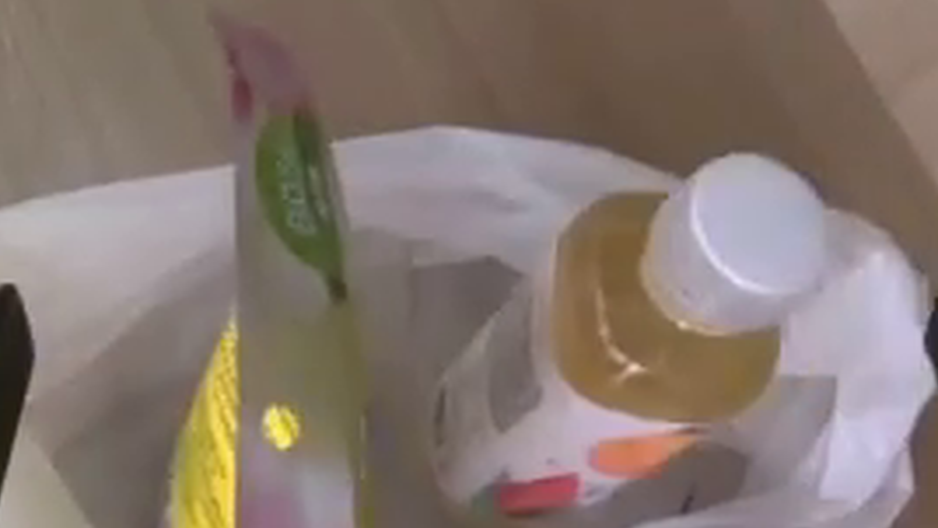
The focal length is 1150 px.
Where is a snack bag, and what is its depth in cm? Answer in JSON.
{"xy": [267, 526], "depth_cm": 18.9}
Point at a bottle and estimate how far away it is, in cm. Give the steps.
Pixel: (617, 361)
Edges: (544, 269), (724, 420)
Span in pixels = sqrt((724 - 544)^2 + (420 - 269)^2) = 235 px
Actual span: about 6.3 cm
Depth = focal length * actual span / span in pixels = 1150 * 6.3 / 235 = 30.8 cm
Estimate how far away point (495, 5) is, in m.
0.502
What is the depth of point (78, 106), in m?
0.440
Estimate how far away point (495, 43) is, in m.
0.494
